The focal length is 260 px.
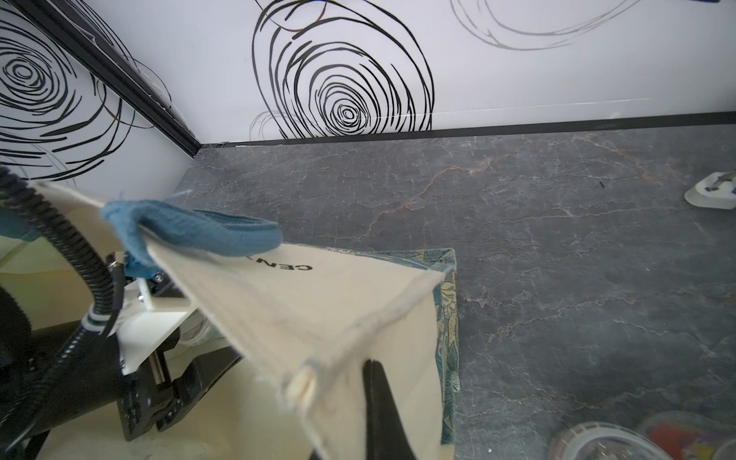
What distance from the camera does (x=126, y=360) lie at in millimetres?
167

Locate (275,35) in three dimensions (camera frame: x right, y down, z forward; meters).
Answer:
(-0.128, -0.271, 0.385)

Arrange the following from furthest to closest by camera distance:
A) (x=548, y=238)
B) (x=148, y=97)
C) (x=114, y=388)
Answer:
(x=148, y=97)
(x=548, y=238)
(x=114, y=388)

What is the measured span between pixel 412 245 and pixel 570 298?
166 millimetres

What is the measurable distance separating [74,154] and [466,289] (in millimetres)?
693

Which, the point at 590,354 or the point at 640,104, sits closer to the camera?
the point at 590,354

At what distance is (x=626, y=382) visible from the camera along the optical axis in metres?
0.22

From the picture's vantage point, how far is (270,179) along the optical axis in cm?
47.5

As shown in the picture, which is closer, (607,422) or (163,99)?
(607,422)

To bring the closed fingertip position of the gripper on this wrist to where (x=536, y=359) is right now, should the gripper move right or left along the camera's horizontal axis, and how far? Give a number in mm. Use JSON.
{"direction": "right", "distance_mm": 164}

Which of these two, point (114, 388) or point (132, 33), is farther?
point (132, 33)

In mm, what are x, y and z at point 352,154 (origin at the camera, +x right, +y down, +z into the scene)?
(-15, -118, 437)

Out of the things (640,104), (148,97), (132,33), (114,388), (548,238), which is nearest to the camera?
(114,388)

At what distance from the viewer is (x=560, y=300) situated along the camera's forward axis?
0.26 metres

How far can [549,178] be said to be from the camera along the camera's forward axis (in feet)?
1.03

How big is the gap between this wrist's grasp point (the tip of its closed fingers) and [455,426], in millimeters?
205

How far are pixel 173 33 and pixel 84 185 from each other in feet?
1.03

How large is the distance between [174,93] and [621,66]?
2.451 feet

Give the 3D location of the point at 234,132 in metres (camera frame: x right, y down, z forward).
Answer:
(-0.287, -0.205, 0.586)

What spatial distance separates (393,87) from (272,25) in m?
0.19

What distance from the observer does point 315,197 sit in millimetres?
419

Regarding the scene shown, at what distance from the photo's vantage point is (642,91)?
306 mm

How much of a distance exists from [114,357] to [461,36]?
43.8 centimetres

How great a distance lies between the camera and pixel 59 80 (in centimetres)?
44.4

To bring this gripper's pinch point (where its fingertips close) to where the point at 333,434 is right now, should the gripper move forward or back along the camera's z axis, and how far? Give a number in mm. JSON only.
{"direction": "back", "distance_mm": 33}

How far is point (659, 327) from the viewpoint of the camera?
224 mm

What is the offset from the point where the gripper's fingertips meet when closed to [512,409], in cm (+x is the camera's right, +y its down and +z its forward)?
(13.6, 10.1, 13.5)
